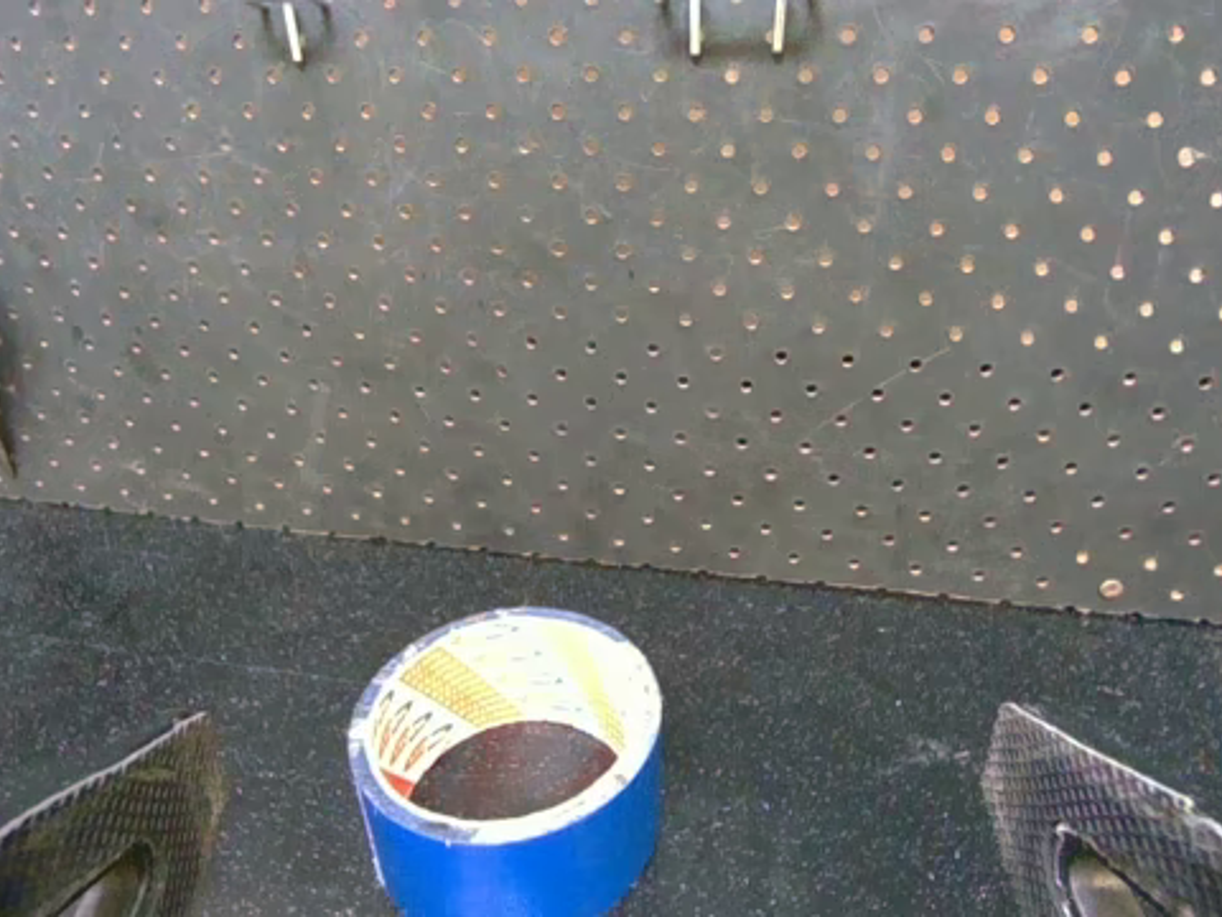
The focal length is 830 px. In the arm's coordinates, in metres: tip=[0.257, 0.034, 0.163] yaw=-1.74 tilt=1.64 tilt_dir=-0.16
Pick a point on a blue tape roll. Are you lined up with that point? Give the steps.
Blue tape roll: at (520, 862)
Where the gripper would land, going straight down: below the picture
Gap right in the picture ~ -0.028 m
Gap up in the picture ~ 0.059 m
Picture right, in the arm's axes = (cos(yaw), sin(yaw)) = (cos(-1.74), sin(-1.74)) = (-0.168, -0.986)
Picture up, in the arm's axes = (-sin(yaw), cos(yaw)) = (0.986, -0.168)
Move = gap right * picture right + gap up * picture up = -0.028 * (-0.168, -0.986) + 0.059 * (0.986, -0.168) = (0.063, 0.018) m
Target = tip + move = (0.257, 0.034) + (0.063, 0.018) = (0.320, 0.052) m
Length of the move = sqrt(0.063**2 + 0.018**2) = 0.066 m
Lined up (within 0.02 m)? 0.066 >= 0.02, so no
